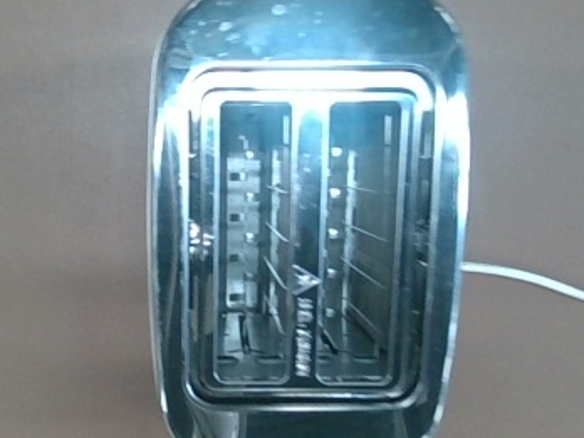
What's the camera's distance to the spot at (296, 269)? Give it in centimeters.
It's roughly 32.4 cm from the lens.
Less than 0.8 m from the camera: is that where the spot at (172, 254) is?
Yes
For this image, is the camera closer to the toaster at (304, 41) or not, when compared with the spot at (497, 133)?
Yes
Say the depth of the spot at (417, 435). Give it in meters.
Somewhere near 0.340 m.
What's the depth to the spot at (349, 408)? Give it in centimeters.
The spot at (349, 408) sits about 33.2 cm away.
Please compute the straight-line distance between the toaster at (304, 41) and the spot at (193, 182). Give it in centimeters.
About 8.3 cm apart.
